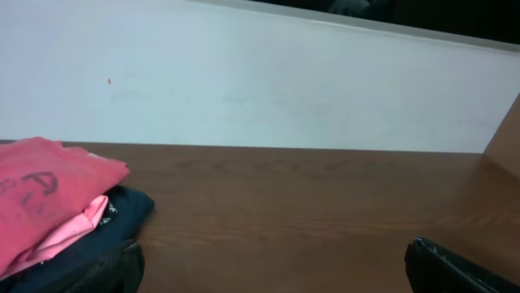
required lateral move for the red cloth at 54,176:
left
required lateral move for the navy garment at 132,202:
left
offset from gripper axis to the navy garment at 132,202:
24.1 centimeters left, then 20.4 centimeters down
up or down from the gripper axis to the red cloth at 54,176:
down
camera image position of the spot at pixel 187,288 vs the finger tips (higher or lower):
lower
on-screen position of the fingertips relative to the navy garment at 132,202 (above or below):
below
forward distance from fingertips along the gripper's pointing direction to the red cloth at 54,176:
25.3 centimeters
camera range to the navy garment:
46.3 centimeters
